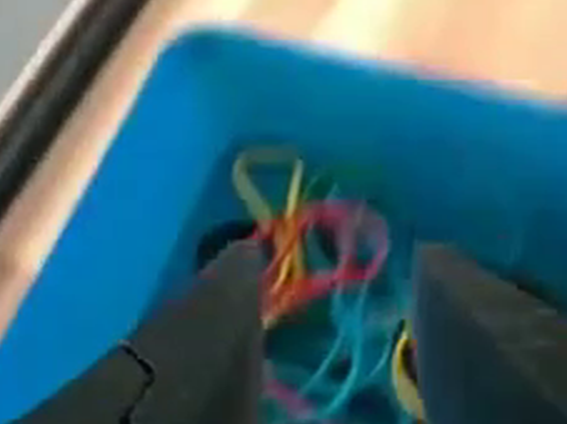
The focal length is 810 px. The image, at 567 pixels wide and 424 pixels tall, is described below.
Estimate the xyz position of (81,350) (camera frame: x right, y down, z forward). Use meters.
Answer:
(-0.079, 0.053, 0.319)

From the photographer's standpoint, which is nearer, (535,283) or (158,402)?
(158,402)

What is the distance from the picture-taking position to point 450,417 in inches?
3.57

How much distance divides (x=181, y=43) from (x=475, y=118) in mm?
120

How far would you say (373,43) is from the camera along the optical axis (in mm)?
382

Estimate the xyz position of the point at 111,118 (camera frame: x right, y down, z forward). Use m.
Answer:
(-0.085, -0.046, 0.393)

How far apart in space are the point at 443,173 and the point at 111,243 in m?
0.14

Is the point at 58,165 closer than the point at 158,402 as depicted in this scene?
No

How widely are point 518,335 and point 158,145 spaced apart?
0.872 ft

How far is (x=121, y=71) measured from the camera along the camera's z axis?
404mm

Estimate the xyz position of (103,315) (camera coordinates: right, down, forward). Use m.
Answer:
(-0.072, 0.041, 0.326)

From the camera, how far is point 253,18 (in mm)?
403

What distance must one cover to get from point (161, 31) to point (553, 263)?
0.22 metres

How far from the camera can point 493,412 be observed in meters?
0.08

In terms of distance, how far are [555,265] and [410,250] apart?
5.6 cm

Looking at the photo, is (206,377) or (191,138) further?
(191,138)

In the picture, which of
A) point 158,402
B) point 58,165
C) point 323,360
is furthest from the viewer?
point 58,165

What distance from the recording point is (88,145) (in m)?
0.39

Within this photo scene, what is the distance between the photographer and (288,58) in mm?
315

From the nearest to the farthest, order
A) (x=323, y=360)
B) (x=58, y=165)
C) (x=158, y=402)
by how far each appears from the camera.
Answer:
(x=158, y=402), (x=323, y=360), (x=58, y=165)

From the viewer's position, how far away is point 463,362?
8.6 centimetres

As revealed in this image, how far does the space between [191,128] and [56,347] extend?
0.350 ft

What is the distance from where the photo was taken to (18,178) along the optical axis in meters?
0.39
